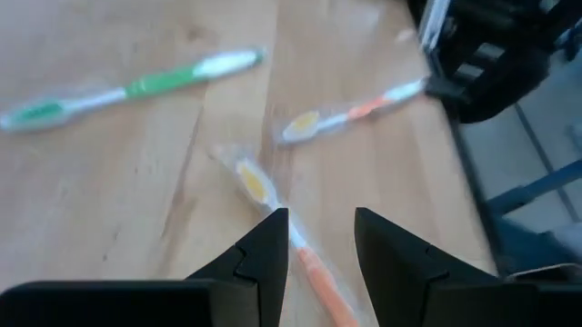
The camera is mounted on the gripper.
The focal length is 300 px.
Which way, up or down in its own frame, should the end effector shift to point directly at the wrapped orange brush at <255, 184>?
down

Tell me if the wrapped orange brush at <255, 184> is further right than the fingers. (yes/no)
no

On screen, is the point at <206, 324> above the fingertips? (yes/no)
no

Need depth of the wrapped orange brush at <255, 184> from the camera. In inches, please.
7.5 inches

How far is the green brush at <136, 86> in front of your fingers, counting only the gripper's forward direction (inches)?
4.3 inches

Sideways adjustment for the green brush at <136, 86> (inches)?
4.6 inches left

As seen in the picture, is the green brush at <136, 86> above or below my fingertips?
above

